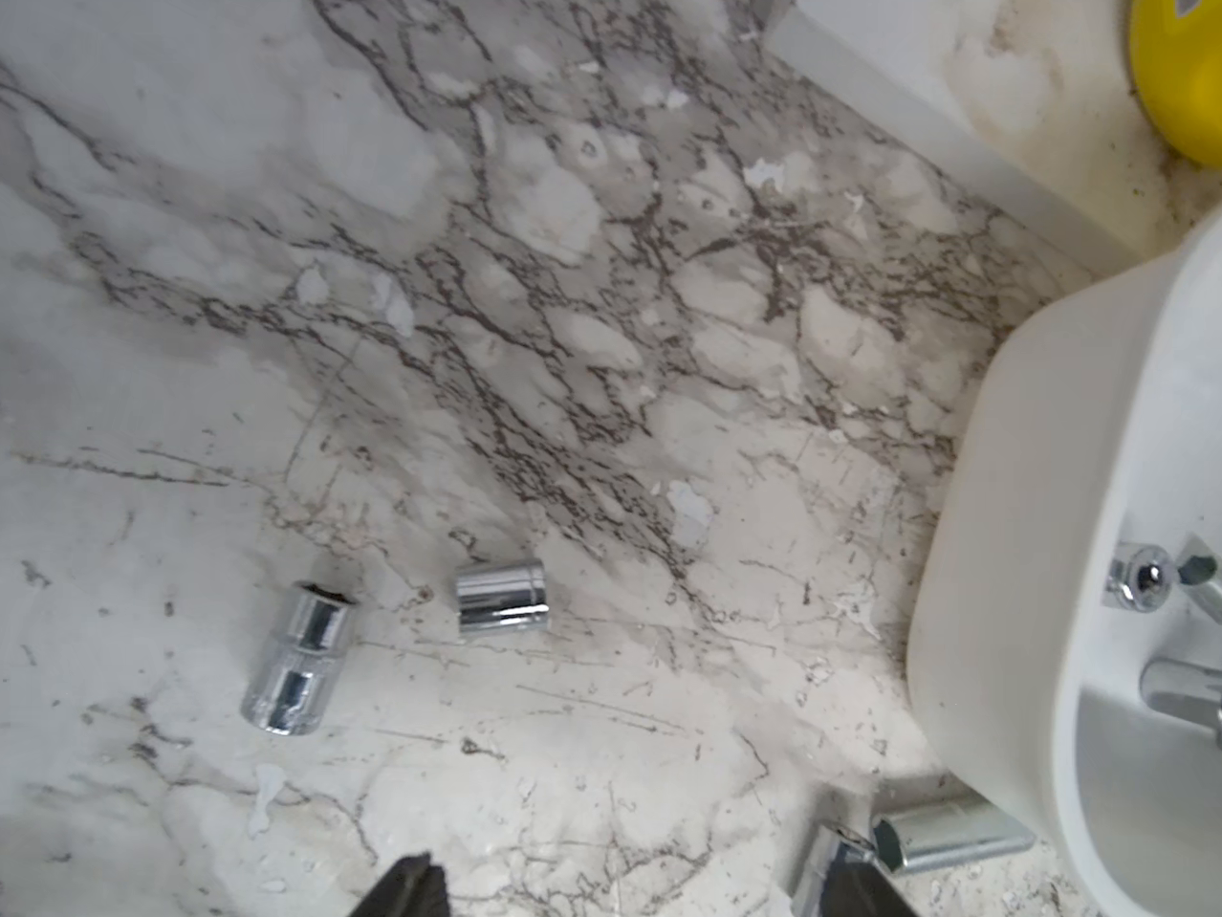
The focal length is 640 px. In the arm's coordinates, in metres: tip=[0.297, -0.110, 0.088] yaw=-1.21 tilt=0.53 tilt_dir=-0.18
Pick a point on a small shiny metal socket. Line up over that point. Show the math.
Small shiny metal socket: at (503, 595)
Where the gripper would land: (545, 723)
Error right in the picture ≈ -0.012 m
Error up in the picture ≈ 0.033 m
Picture right, in the arm's axes = (cos(yaw), sin(yaw)) = (cos(-1.21), sin(-1.21)) = (0.353, -0.936)
Picture up, in the arm's axes = (-sin(yaw), cos(yaw)) = (0.936, 0.353)
Move = error right * picture right + error up * picture up = -0.012 * (0.353, -0.936) + 0.033 * (0.936, 0.353) = (0.027, 0.023) m
Target = tip + move = (0.297, -0.110) + (0.027, 0.023) = (0.324, -0.087) m
Distance to move = sqrt(0.027^2 + 0.023^2) = 0.035 m
Lined up already (within 0.02 m)? 0.035 >= 0.02, so no
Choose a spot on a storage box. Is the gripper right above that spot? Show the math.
Storage box: at (987, 537)
Where the gripper would land: (545, 723)
Error right in the picture ≈ 0.107 m
Error up in the picture ≈ 0.045 m
Picture right, in the arm's axes = (cos(yaw), sin(yaw)) = (cos(-1.21), sin(-1.21)) = (0.353, -0.936)
Picture up, in the arm's axes = (-sin(yaw), cos(yaw)) = (0.936, 0.353)
Move = error right * picture right + error up * picture up = 0.107 * (0.353, -0.936) + 0.045 * (0.936, 0.353) = (0.080, -0.084) m
Target = tip + move = (0.297, -0.110) + (0.080, -0.084) = (0.377, -0.194) m
Distance to move = sqrt(0.080^2 + (-0.084)^2) = 0.116 m
Lined up (within 0.02 m)? 0.116 >= 0.02, so no
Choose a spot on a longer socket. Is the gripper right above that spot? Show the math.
Longer socket: at (949, 827)
Where the gripper would land: (545, 723)
Error right in the picture ≈ 0.116 m
Error up in the picture ≈ -0.035 m
Picture right, in the arm's axes = (cos(yaw), sin(yaw)) = (cos(-1.21), sin(-1.21)) = (0.353, -0.936)
Picture up, in the arm's axes = (-sin(yaw), cos(yaw)) = (0.936, 0.353)
Move = error right * picture right + error up * picture up = 0.116 * (0.353, -0.936) + (-0.035) * (0.936, 0.353) = (0.008, -0.121) m
Target = tip + move = (0.297, -0.110) + (0.008, -0.121) = (0.305, -0.231) m
Distance to move = sqrt(0.008^2 + (-0.121)^2) = 0.121 m
Lined up (within 0.02 m)? 0.121 >= 0.02, so no
